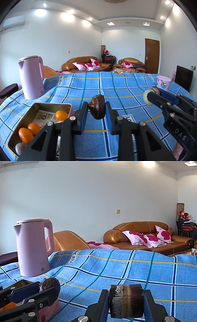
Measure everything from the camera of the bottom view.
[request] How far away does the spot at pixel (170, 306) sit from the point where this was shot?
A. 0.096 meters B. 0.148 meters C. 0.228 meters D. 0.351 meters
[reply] C. 0.228 meters
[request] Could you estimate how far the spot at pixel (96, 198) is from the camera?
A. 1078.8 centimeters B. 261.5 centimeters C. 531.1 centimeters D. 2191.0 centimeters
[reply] B. 261.5 centimeters
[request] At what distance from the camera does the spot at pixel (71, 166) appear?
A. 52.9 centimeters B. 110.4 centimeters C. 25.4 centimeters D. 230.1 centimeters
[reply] D. 230.1 centimeters
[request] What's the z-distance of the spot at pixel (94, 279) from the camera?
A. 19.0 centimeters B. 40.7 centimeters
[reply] B. 40.7 centimeters
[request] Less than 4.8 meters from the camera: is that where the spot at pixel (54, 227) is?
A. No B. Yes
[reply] B. Yes
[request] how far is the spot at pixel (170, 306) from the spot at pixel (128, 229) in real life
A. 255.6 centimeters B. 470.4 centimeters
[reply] A. 255.6 centimeters
